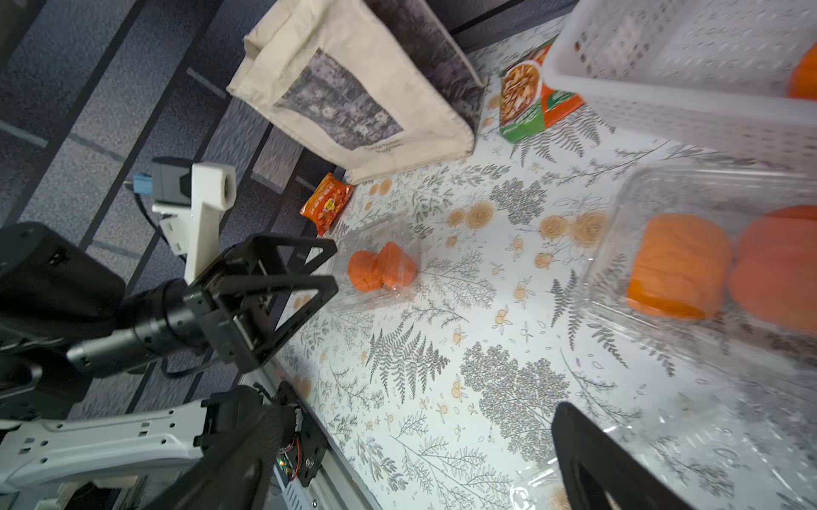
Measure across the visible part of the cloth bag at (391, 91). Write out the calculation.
Real size: about 43.2 cm
Endpoints: (229, 91), (482, 91)
Apparent size = 482 - 229 = 253 px
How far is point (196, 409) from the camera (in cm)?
40.2
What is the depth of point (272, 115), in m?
0.529
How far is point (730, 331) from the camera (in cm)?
21.5
